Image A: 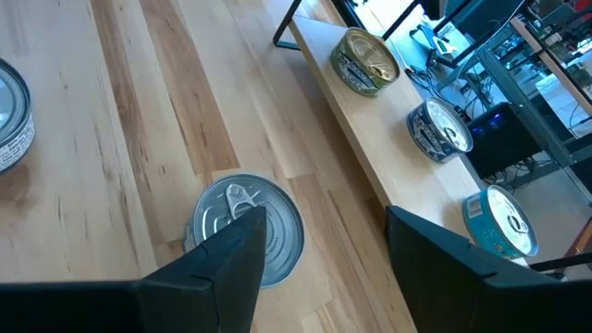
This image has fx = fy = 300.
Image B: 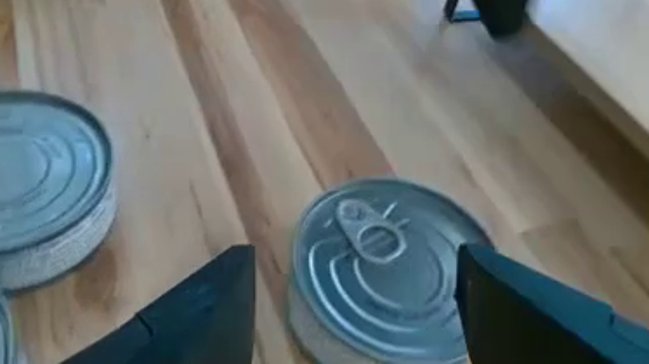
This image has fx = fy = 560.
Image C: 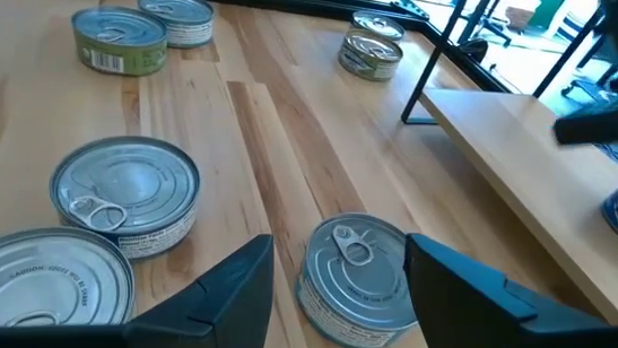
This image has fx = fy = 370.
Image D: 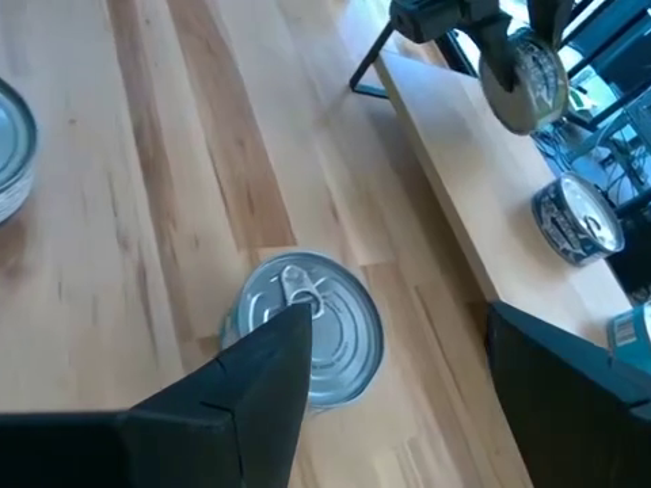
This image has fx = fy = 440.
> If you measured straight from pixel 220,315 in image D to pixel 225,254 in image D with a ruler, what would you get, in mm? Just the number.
38
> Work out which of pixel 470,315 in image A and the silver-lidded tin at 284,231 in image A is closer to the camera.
pixel 470,315 in image A
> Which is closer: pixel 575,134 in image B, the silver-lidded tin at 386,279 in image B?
silver-lidded tin at 386,279 in image B
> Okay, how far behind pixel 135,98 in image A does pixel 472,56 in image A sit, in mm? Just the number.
2588
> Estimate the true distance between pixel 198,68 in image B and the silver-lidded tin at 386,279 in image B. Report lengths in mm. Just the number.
180
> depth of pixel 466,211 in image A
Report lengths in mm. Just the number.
354
